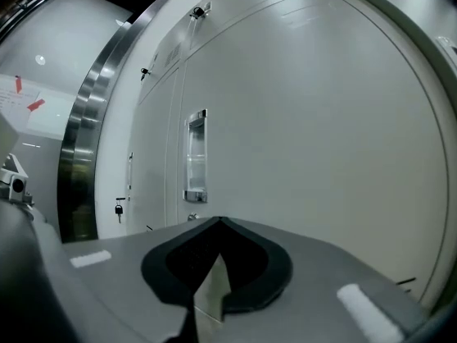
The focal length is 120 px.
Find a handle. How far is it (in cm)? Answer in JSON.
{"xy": [196, 156], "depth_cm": 14.3}
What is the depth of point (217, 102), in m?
0.14
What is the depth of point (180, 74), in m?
0.21
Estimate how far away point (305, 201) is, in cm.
7.3
